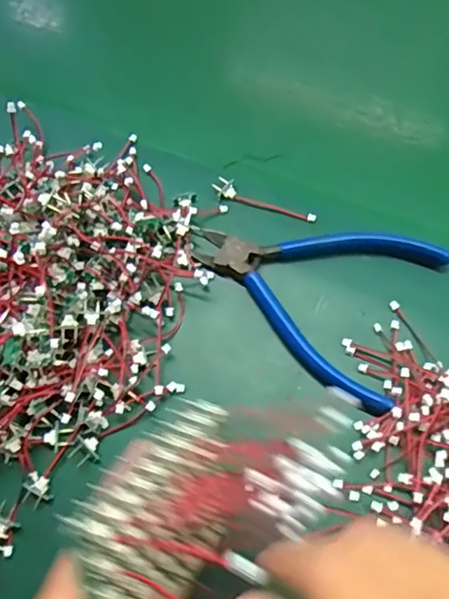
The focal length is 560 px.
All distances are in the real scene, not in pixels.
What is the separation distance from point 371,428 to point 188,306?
12.4cm

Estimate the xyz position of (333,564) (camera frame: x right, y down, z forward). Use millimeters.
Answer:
(36, 87, 186)

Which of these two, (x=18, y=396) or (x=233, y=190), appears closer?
(x=18, y=396)

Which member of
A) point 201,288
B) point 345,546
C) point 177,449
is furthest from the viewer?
point 201,288

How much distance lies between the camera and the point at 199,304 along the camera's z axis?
1.115 ft

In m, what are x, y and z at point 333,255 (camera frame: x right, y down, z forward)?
(0.066, -0.027, 0.340)

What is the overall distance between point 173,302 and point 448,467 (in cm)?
17.1

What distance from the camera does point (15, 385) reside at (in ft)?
0.97

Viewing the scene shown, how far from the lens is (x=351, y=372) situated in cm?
31.2

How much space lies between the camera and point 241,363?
12.58 inches

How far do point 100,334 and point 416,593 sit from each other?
0.665 ft

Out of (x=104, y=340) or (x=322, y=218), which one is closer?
(x=104, y=340)

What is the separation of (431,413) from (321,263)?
106mm

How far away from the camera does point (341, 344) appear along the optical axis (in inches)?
12.52

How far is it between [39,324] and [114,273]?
0.06m

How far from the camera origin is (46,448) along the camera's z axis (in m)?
0.30

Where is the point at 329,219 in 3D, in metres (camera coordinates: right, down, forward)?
(0.066, -0.050, 0.353)

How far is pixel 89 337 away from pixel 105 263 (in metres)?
0.05

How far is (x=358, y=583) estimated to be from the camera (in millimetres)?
179

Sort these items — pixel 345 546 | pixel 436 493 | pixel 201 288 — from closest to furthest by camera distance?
1. pixel 345 546
2. pixel 436 493
3. pixel 201 288

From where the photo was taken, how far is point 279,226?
35.4 centimetres

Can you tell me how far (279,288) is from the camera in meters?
0.33

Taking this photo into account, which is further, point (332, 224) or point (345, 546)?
point (332, 224)
